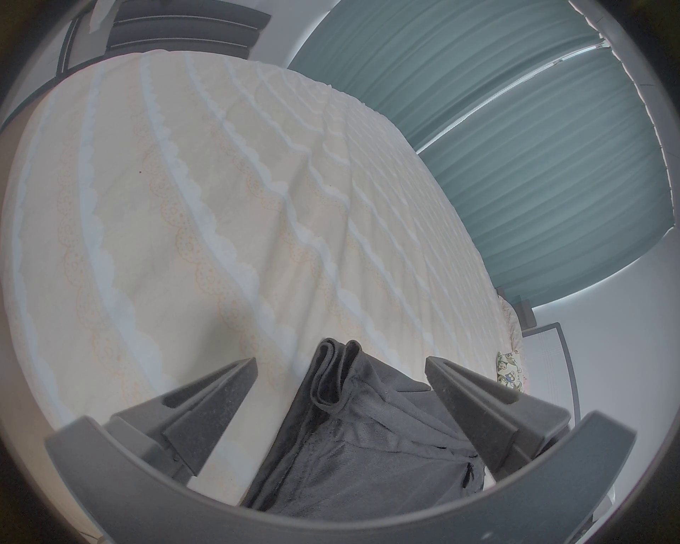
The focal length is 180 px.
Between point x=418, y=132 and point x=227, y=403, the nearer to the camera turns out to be point x=227, y=403.
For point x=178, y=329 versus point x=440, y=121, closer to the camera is point x=178, y=329.
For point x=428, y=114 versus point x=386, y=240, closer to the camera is point x=386, y=240.
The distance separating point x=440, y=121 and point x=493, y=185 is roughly 63.0 centimeters.
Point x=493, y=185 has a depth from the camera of 107.0 centimeters.
